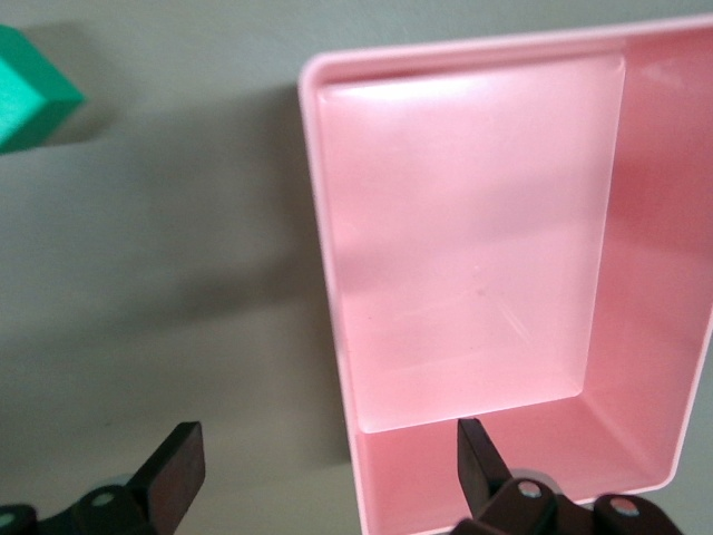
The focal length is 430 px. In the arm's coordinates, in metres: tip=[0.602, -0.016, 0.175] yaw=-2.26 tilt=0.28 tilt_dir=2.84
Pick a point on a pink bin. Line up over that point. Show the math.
Pink bin: at (514, 186)
Going straight down, the gripper lands at: (316, 263)
Gap right in the image ≈ 0.149 m
Gap up in the image ≈ 0.053 m
Image right, in the arm's axes = (cos(yaw), sin(yaw)) = (cos(-2.26), sin(-2.26)) = (-0.636, -0.772)
Image up, in the arm's axes = (-sin(yaw), cos(yaw)) = (0.772, -0.636)
Move = gap right * image right + gap up * image up = 0.149 * (-0.636, -0.772) + 0.053 * (0.772, -0.636) = (-0.054, -0.149) m
Goal = tip + move = (0.602, -0.016) + (-0.054, -0.149) = (0.548, -0.165) m
Length of the move = sqrt((-0.054)^2 + (-0.149)^2) = 0.158 m
Lined up to begin with (within 0.02 m)? 0.158 >= 0.02, so no
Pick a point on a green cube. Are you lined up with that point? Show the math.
Green cube: at (38, 97)
Going straight down, the gripper lands at: (316, 263)
Gap right in the image ≈ -0.140 m
Gap up in the image ≈ 0.118 m
Image right, in the arm's axes = (cos(yaw), sin(yaw)) = (cos(-2.26), sin(-2.26)) = (-0.636, -0.772)
Image up, in the arm's axes = (-sin(yaw), cos(yaw)) = (0.772, -0.636)
Move = gap right * image right + gap up * image up = -0.140 * (-0.636, -0.772) + 0.118 * (0.772, -0.636) = (0.180, 0.033) m
Goal = tip + move = (0.602, -0.016) + (0.180, 0.033) = (0.782, 0.017) m
Length of the move = sqrt(0.180^2 + 0.033^2) = 0.183 m
Lined up (within 0.02 m)? 0.183 >= 0.02, so no
